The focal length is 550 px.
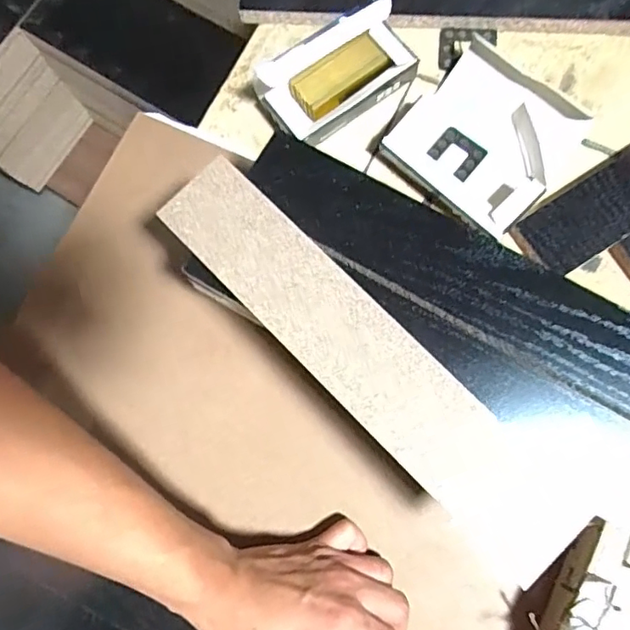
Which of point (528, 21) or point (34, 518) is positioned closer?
point (34, 518)

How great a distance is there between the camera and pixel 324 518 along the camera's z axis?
414 mm

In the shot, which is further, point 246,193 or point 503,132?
point 503,132

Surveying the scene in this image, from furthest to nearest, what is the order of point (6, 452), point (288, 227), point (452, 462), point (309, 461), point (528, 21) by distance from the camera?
point (528, 21)
point (309, 461)
point (288, 227)
point (452, 462)
point (6, 452)

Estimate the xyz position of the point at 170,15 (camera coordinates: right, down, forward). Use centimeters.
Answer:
(-25.8, -53.3, 98.7)

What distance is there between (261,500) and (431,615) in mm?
148

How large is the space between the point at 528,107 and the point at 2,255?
1.51 m

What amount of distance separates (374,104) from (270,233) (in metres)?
0.21

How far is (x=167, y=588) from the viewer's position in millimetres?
317

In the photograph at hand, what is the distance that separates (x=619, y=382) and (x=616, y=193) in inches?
7.35

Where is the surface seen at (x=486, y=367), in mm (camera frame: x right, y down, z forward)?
(101, 31, 327)

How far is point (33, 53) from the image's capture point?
1021mm

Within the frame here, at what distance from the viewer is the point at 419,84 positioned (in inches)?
19.11

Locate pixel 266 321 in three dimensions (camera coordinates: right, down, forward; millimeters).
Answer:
(-28, 4, 323)

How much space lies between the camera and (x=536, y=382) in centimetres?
32.4

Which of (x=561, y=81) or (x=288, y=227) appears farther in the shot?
(x=561, y=81)

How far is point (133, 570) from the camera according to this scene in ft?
1.02

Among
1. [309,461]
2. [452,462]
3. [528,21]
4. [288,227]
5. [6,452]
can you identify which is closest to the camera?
[6,452]

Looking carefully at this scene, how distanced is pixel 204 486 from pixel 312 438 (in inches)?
3.49

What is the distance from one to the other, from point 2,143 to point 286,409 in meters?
0.97

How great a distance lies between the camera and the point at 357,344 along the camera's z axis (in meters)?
0.32

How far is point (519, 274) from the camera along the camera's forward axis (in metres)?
0.33

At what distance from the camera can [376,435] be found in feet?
1.01
